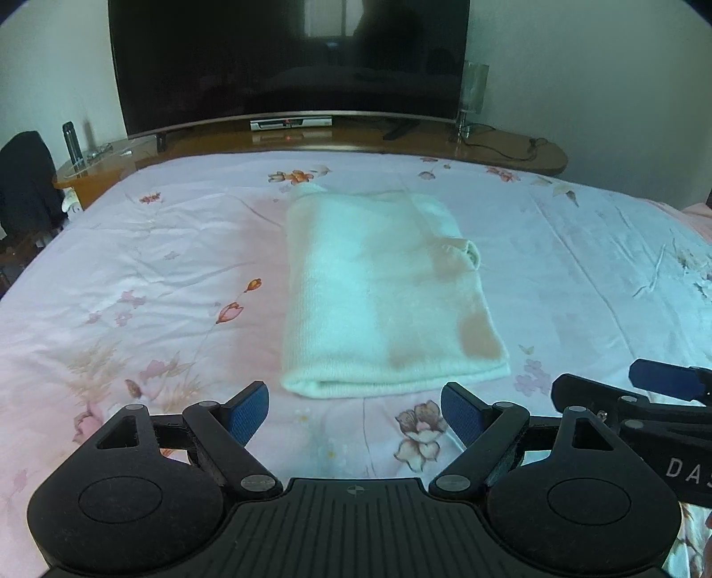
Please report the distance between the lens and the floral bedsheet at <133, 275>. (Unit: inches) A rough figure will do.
13 in

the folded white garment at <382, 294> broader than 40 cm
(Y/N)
N

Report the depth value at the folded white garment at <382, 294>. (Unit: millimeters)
290 mm

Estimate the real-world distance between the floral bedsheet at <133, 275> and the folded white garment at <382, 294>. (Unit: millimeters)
290 mm

